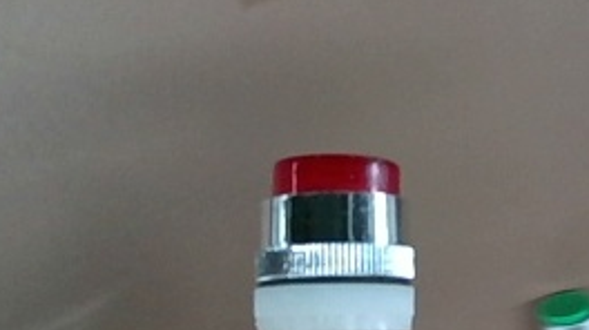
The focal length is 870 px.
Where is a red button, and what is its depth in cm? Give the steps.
Position in the image: (300, 175)
Opposite edges: (272, 175), (397, 173)
Apparent span = √((397 - 272)² + (175 - 173)²) = 125 px
Physical span ≈ 2.2 cm
Distance from the camera = focal length · physical span / apparent span = 870 · 2.2 / 125 = 15.3 cm
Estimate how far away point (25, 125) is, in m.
0.37
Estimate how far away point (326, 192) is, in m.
0.15
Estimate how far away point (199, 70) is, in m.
0.36
